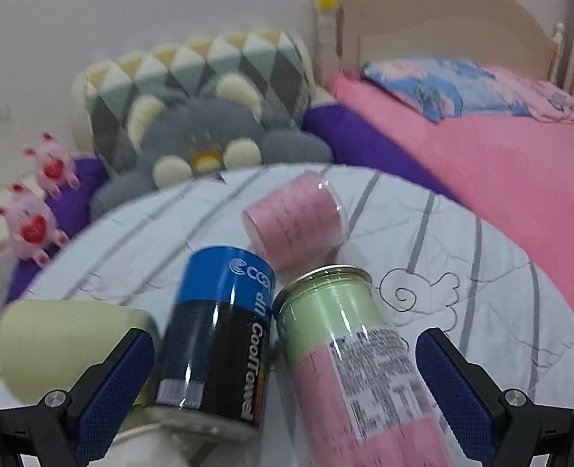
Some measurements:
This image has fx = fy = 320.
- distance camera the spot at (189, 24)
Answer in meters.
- 0.83 m.
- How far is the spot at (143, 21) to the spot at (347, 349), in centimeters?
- 107 cm.
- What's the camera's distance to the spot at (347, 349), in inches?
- 6 in.
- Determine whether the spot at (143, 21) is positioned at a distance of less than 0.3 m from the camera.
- No.
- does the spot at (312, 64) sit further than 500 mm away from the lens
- Yes.
